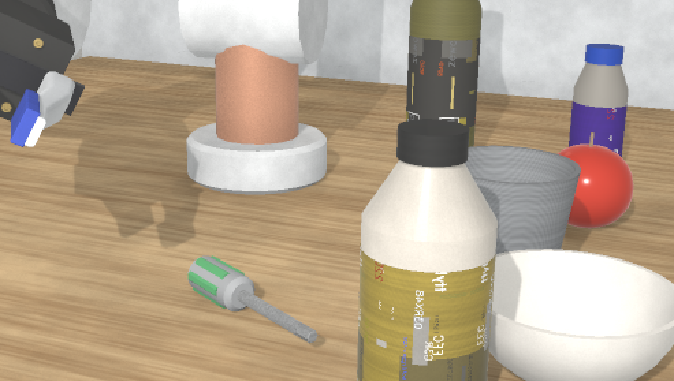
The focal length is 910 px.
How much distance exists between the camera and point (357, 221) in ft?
2.149

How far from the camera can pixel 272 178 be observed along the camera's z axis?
705mm

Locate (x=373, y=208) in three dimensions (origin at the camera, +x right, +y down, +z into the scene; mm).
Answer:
(16, 7, 383)

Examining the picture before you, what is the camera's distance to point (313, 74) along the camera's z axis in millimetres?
1187

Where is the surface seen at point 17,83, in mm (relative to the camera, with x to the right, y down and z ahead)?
(-166, -56, 475)

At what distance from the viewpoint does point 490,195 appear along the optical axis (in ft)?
1.597

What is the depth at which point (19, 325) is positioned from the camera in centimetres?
49.1

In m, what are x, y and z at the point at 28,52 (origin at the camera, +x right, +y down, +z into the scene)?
(-0.161, -0.072, 0.476)

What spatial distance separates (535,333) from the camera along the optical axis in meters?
0.399

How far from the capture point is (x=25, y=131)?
0.401 metres

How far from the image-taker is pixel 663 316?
1.466 feet

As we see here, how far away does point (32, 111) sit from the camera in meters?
0.398
